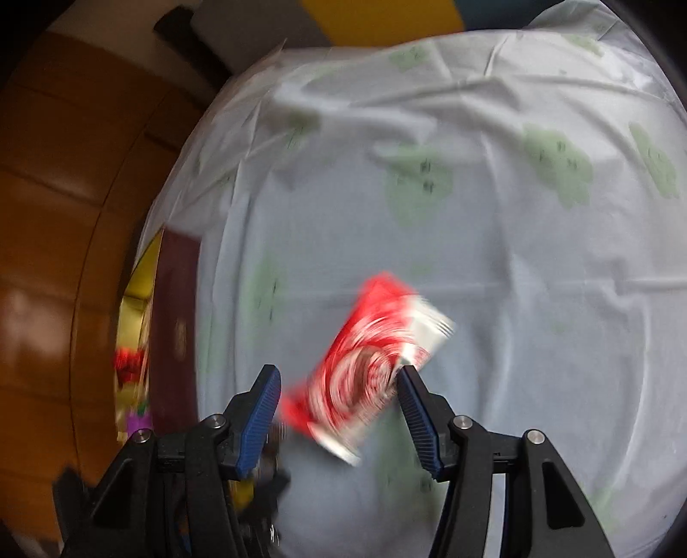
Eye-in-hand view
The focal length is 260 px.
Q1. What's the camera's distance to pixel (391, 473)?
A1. 0.110 meters

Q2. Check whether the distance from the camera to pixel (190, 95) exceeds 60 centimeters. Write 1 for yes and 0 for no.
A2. 1

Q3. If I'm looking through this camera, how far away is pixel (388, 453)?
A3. 0.114 meters

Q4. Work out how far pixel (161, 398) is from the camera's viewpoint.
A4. 0.185 meters

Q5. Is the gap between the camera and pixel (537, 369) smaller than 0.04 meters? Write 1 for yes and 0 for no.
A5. 0

